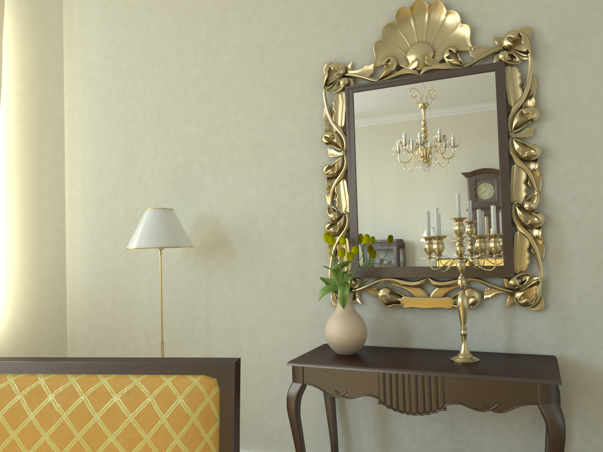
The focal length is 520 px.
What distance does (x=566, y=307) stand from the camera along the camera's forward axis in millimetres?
2445

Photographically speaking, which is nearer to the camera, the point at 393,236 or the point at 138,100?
the point at 393,236

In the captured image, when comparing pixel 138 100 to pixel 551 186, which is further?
pixel 138 100

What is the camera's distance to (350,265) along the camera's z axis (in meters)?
2.84

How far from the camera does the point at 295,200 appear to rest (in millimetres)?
3023

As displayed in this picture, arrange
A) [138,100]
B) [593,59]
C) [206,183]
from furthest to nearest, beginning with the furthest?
1. [138,100]
2. [206,183]
3. [593,59]

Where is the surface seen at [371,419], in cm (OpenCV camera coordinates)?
(38, 104, 281)

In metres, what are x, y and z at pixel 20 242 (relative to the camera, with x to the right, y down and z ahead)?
(-1.96, 0.11, 3.65)

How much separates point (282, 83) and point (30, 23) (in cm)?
204

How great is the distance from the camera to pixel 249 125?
3.16m

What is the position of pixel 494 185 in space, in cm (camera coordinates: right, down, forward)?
(94, -20, 254)

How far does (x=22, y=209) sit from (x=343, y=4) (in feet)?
8.46

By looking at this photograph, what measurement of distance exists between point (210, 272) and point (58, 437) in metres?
2.25

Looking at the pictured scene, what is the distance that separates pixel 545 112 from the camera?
2.50 meters

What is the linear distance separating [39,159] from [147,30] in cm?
120

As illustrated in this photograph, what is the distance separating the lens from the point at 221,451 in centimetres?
99

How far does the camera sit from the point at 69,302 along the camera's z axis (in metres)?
3.73

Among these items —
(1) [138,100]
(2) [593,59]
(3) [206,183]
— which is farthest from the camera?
(1) [138,100]

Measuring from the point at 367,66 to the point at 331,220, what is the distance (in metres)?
0.86

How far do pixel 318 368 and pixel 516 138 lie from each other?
144 centimetres

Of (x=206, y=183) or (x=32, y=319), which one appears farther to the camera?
(x=32, y=319)

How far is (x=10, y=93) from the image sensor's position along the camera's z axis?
3.67 meters

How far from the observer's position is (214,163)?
10.7ft
